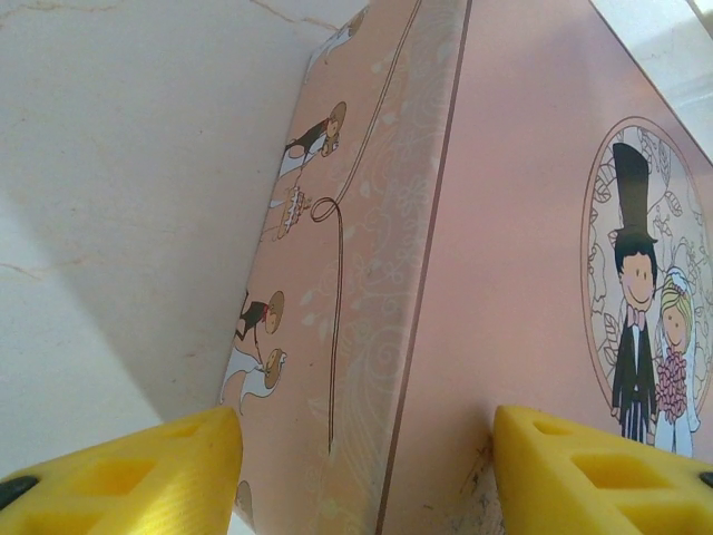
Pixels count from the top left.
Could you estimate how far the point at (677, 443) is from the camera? 14.7 centimeters.
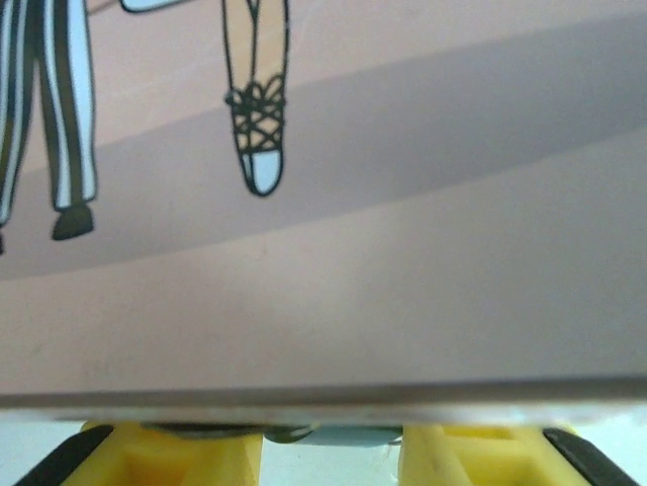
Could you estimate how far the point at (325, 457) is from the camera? 11.3 centimeters.
